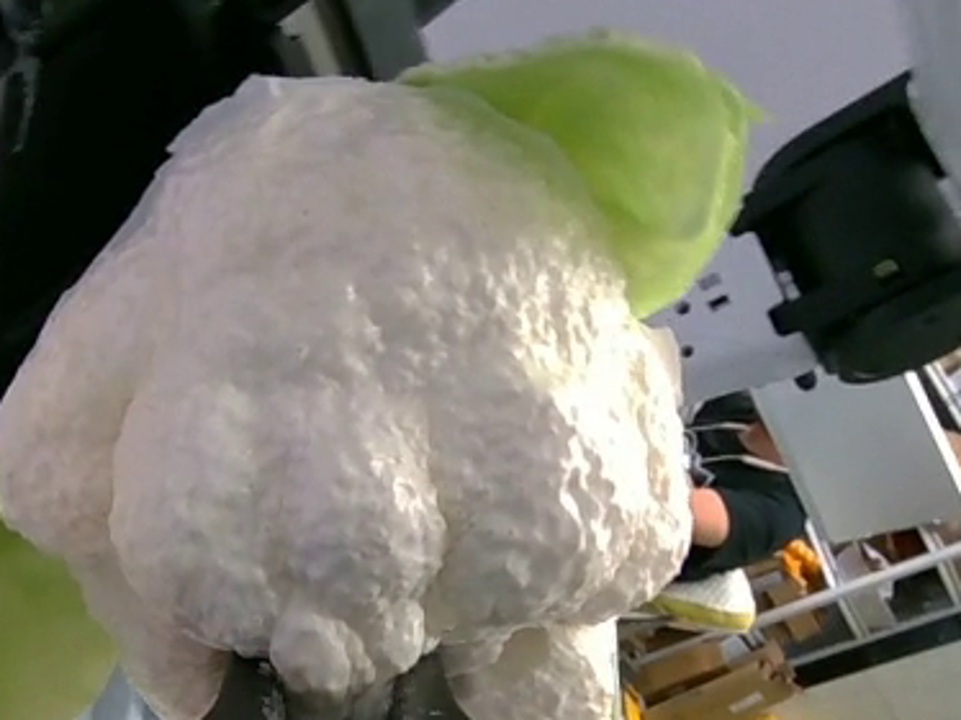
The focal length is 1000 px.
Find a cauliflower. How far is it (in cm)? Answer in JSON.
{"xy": [343, 423], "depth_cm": 11.3}
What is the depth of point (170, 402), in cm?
11.6
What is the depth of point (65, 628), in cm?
15.1
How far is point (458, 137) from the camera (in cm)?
12.5
